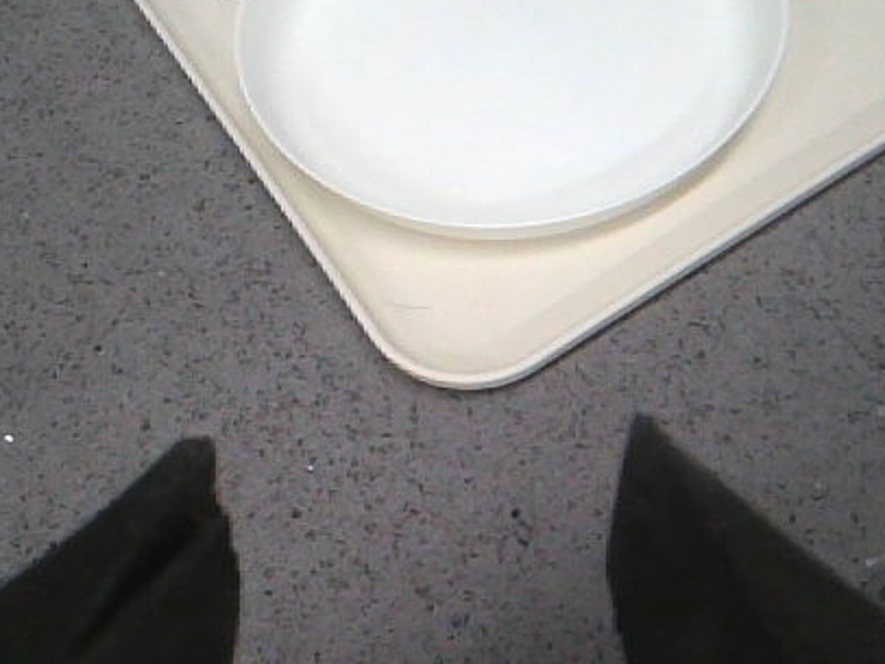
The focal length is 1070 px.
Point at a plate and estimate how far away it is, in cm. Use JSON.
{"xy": [513, 27], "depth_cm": 37.6}
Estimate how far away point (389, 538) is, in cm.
28.6
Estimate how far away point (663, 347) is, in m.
0.307
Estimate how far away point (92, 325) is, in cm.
33.4
